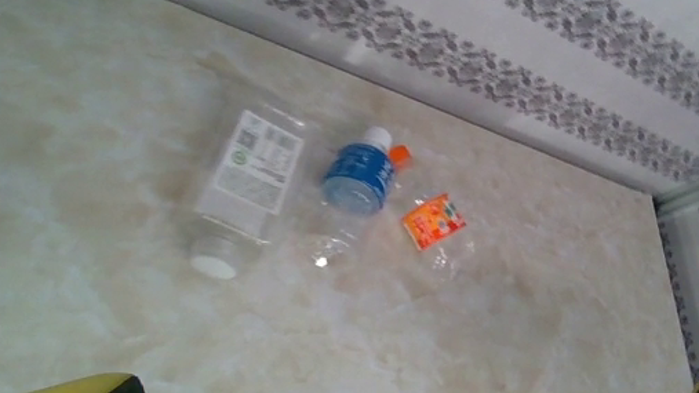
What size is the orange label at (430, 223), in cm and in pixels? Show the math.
Actual size ≈ 5.5 cm
Edge pixels: (411, 235), (456, 208)
Apparent size = √((456 − 411)² + (235 − 208)²) = 52 px
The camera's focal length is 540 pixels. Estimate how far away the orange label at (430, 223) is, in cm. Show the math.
Depth = focal length × actual size ÷ apparent size = 540 × 5.5 ÷ 52 = 57.1 cm
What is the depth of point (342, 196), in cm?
53.4
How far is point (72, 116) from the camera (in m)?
0.449
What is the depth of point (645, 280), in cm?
83.2
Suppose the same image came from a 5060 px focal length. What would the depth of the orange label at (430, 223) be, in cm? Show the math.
Depth = focal length × actual size ÷ apparent size = 5060 × 5.5 ÷ 52 = 535.2 cm
